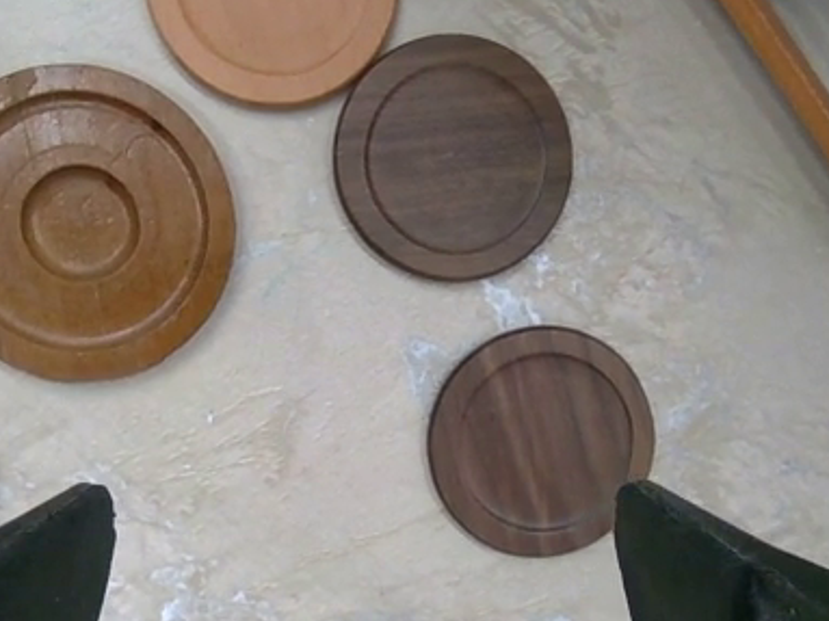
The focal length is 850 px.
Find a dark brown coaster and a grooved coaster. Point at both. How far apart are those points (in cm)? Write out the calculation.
Dark brown coaster: at (544, 418), depth ≈ 32.8 cm
Grooved coaster: at (74, 195), depth ≈ 30.1 cm
Offset in the image plane ≈ 19.0 cm
Depth offset = 32.8 - 30.1 = 2.7 cm
Distance = sqrt(offset in the image plane^2 + depth offset^2) = sqrt(19.0^2 + 2.7^2) = 19.2 cm
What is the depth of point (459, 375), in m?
0.322
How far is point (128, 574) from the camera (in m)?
0.321
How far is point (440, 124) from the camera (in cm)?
31.3
